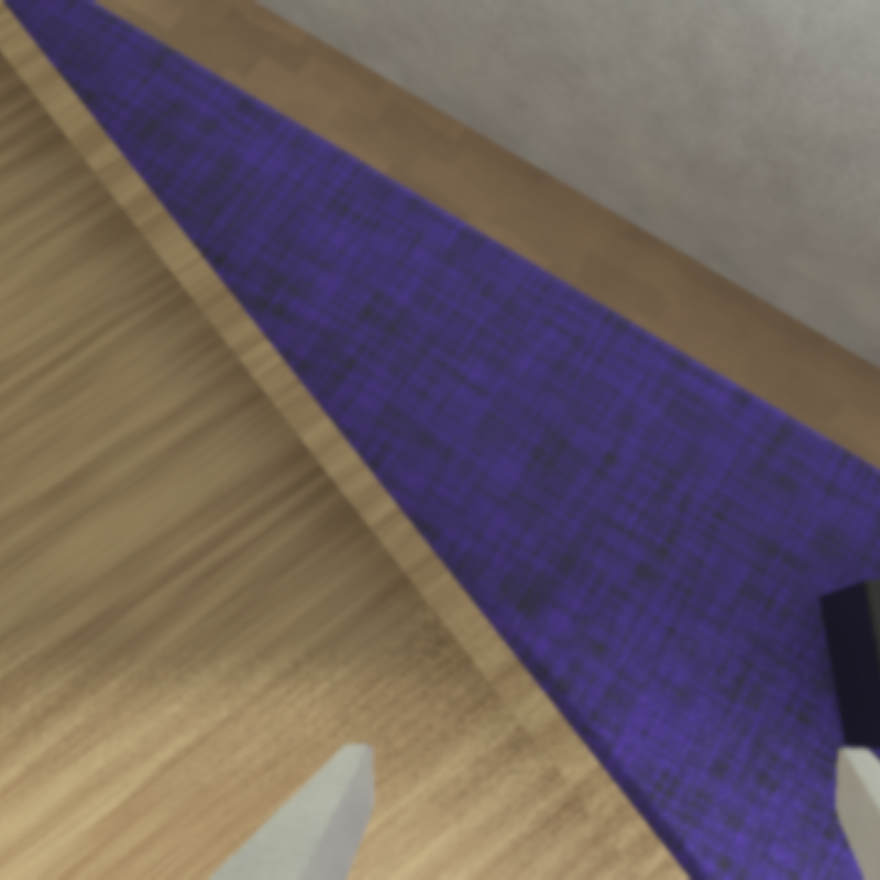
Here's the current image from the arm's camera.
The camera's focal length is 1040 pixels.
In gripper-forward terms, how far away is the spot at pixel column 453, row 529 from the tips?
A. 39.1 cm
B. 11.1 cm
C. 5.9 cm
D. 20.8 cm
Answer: C. 5.9 cm
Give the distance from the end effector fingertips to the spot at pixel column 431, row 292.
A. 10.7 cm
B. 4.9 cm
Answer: A. 10.7 cm
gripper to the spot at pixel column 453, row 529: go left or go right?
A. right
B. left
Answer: B. left
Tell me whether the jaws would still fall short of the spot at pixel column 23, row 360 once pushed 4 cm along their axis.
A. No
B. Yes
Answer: B. Yes
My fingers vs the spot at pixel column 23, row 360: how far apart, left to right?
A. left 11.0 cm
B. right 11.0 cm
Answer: A. left 11.0 cm
